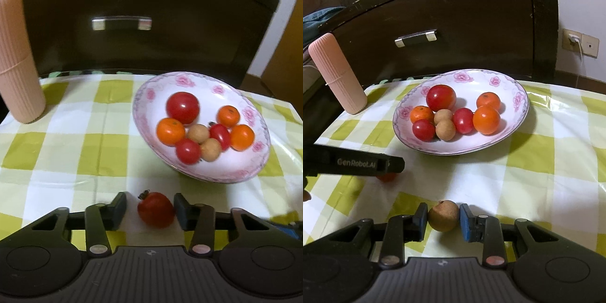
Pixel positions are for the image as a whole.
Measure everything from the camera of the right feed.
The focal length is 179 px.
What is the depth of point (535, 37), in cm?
22.6
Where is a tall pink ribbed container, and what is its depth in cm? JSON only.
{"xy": [337, 74], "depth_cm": 26.6}
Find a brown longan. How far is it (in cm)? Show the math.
Position in the image: (443, 220)
Endpoints: (444, 200), (444, 232)
Size in the image = 232 - 200 = 32 px
True size ~ 2.5 cm
Distance = focal length * true size / size in the image = 179 * 2.5 / 32 = 14.0 cm
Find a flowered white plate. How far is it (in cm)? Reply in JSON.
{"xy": [465, 141], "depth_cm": 21.5}
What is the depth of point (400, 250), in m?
0.064
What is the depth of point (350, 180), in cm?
23.7
